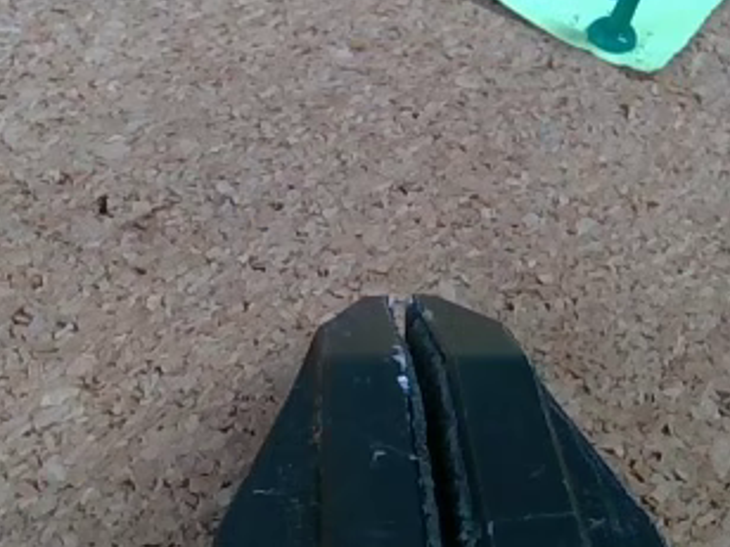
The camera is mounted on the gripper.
[request] Say whether pixel (x=100, y=361) is located less than 4.6 cm from the camera that shot this.
[reply] no
[request] What depth does the camera see pixel (x=79, y=368) at?
[reply] approx. 10.6 cm
[request] Is pixel (x=55, y=533) more in the foreground than pixel (x=638, y=335)?
[reply] yes
[request] From the camera, how far is pixel (x=570, y=233)?
[reply] approx. 12.7 cm
[request] Please tell me the depth of pixel (x=266, y=114) as seen from the camera.
[reply] approx. 13.4 cm
[request] How far from pixel (x=79, y=368) is pixel (x=638, y=335)?
[reply] approx. 6.8 cm
[request] How far does pixel (x=323, y=150) lie from the point of view of this shot?
[reply] approx. 13.1 cm
[request] I'm wondering how far pixel (x=323, y=150) is from pixel (x=570, y=233).
[reply] approx. 3.6 cm
